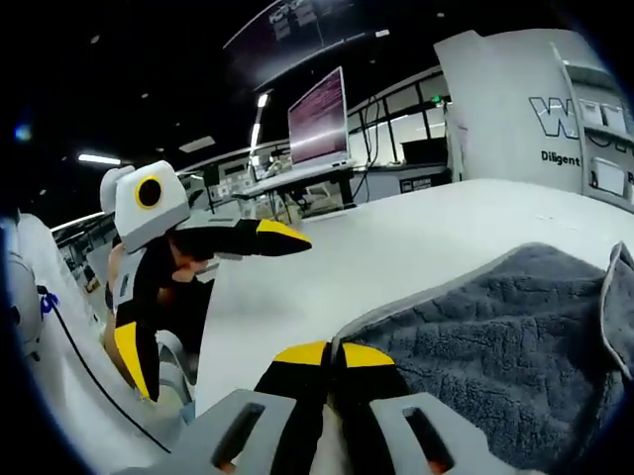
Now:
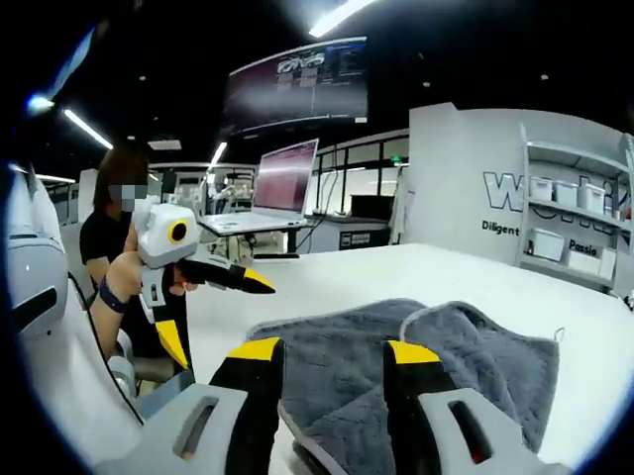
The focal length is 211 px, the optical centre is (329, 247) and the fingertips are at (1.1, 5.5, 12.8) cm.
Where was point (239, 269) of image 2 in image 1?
[249, 223]
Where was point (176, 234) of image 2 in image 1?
[147, 196]
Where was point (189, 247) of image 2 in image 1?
[176, 212]
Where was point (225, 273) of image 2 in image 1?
[233, 234]
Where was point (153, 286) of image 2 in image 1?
[125, 277]
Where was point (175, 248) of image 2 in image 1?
[153, 217]
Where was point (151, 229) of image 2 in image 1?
[116, 200]
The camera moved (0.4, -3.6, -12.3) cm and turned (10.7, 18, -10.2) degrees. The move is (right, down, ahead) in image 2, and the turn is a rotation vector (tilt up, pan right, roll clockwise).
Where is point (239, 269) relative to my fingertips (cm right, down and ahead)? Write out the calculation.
Same point in image 1: (249, 223)
Lens distortion: small
Corrected for the turn = (249, 223) rotated by (-10.7, -18, 10.2) degrees = (165, 239)
Parallax in x = 165 - 239 = -74 px
Pixels from centre = 165 - 329 = -164 px
Depth = (focal length * move right - pixels from centre * move ahead) / parallax = (211 * 0.4 - (-164) * (-12.3)) / (-74) = (84.4 - 2017.2) / (-74) = -1932.8 / (-74) = 26.1 cm
Right of the camera: about -12.1 cm
Down from the camera: about 3.0 cm
From the fingertips = (right, down, depth) - fingertips = (-12.1, 3.0, 26.1) - (1.1, 5.5, 12.8) = (-13.2, -2.5, 13.3) cm
Would closing now pinch that exact spot? no
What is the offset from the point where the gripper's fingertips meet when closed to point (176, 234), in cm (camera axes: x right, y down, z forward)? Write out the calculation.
Same point in image 1: (147, 196)
Lens distortion: too large to triangulate
Depth by eye: about 18.7 cm
Right of the camera: about -16.9 cm
Down from the camera: about -1.5 cm
From the fingertips = (right, down, depth) - fingertips = (-16.9, -1.5, 18.7) - (1.1, 5.5, 12.8) = (-18.0, -7.0, 5.9) cm
Would closing now pinch that exact spot? no
